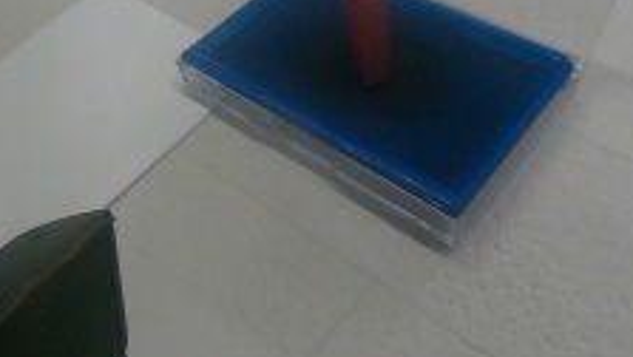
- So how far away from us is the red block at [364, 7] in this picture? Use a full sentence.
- In this image, the depth of the red block at [364, 7] is roughly 7.9 inches.
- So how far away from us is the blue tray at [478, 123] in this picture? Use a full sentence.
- In this image, the depth of the blue tray at [478, 123] is roughly 8.5 inches.
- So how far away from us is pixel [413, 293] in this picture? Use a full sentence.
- In this image, the depth of pixel [413, 293] is roughly 7.9 inches.
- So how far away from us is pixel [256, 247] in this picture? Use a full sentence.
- In this image, the depth of pixel [256, 247] is roughly 8.6 inches.
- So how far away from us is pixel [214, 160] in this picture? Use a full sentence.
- In this image, the depth of pixel [214, 160] is roughly 9.6 inches.
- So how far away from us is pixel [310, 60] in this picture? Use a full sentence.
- In this image, the depth of pixel [310, 60] is roughly 9.6 inches.
